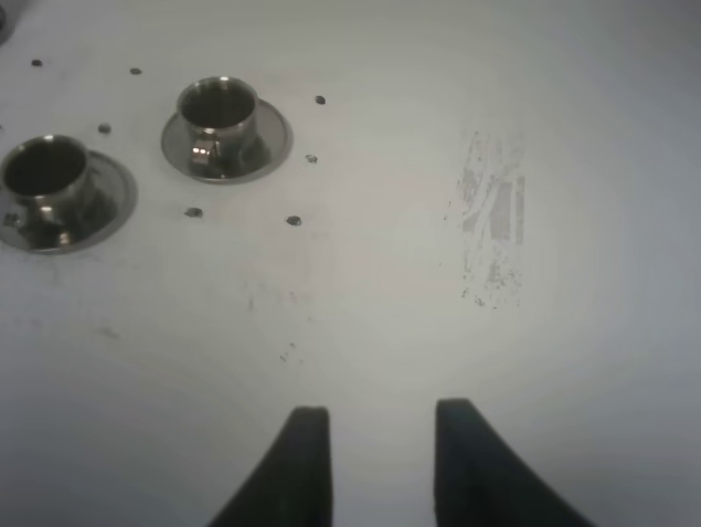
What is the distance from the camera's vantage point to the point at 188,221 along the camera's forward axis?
0.457 meters

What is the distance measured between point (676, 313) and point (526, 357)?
10.1cm

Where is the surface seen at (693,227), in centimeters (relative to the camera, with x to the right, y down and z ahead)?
(23.2, -2.5, 45.5)

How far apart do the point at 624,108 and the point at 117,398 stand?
0.427 m

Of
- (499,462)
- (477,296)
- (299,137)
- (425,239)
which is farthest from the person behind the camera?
(299,137)

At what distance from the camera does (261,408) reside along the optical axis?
374 mm

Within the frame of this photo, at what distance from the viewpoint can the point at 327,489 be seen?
0.108m

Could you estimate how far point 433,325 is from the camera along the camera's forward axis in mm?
408

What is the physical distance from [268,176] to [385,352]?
0.548 feet

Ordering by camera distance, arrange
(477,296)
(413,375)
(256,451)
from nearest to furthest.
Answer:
(256,451), (413,375), (477,296)

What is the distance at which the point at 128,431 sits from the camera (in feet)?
1.197

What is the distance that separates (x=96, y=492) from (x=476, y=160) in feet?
1.088

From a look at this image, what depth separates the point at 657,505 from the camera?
0.343 metres

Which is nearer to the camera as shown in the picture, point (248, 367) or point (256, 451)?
point (256, 451)

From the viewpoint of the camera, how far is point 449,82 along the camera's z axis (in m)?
0.549

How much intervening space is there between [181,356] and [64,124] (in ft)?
0.765

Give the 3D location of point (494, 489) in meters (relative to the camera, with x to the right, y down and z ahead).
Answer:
(0.018, 0.029, 0.086)

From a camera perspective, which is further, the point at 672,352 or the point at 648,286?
the point at 648,286

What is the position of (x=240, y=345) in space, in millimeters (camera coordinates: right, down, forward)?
(-66, 49, 398)

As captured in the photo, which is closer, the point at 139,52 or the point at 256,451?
the point at 256,451

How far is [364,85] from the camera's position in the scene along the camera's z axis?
54.7 centimetres

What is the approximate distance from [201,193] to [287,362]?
152 mm

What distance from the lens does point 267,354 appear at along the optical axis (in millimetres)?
394
